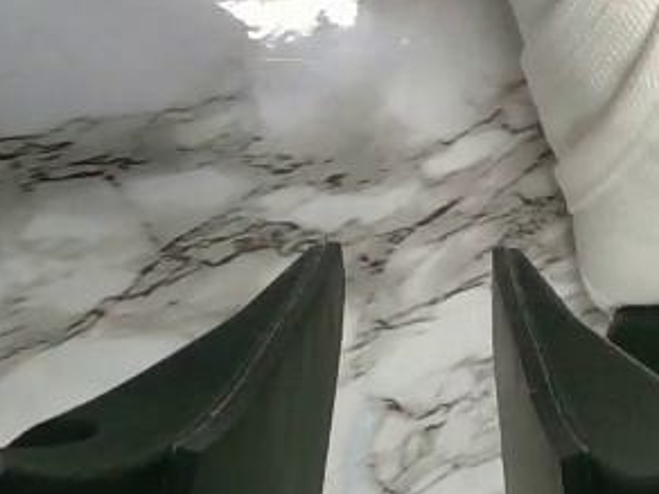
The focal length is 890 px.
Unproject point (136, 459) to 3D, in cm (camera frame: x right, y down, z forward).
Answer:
(-1.3, 1.5, 6.7)

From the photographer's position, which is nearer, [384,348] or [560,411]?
[560,411]

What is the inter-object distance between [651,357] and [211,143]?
0.414 ft

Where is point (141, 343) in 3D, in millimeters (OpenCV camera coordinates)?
(-37, 19, 186)

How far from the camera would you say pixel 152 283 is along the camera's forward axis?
7.07 inches

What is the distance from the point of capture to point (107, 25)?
0.482ft

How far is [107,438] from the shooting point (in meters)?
0.076

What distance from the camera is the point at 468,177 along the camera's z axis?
20.8 cm

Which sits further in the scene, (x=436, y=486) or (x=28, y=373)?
(x=436, y=486)

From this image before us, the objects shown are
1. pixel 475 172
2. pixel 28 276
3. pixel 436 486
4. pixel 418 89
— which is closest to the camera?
pixel 28 276

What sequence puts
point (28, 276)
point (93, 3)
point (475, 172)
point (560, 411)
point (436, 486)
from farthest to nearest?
point (436, 486) > point (475, 172) > point (28, 276) > point (93, 3) > point (560, 411)

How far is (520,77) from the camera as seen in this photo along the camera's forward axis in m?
0.199

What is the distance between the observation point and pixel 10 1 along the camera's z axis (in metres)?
0.138

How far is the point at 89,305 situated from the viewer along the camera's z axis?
17.5 cm

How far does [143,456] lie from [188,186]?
10.8cm

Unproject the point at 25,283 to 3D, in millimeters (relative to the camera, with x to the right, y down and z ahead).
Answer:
(-53, 6, 166)

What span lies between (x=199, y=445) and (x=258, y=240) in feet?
0.375

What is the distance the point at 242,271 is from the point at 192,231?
0.017 meters

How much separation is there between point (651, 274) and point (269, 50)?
0.109m

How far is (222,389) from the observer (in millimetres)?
90

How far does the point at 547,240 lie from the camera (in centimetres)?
23.7

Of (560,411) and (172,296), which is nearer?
(560,411)

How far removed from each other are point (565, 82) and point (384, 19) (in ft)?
0.128
